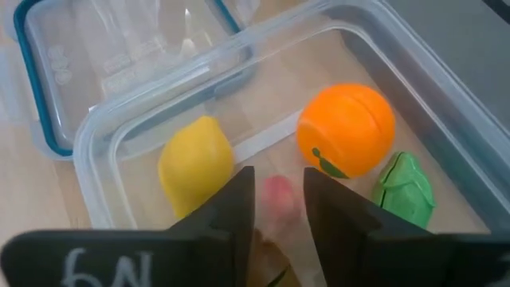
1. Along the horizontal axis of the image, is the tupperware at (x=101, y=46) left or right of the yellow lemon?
Left
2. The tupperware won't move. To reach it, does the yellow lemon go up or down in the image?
Up
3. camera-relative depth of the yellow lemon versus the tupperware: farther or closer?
Closer
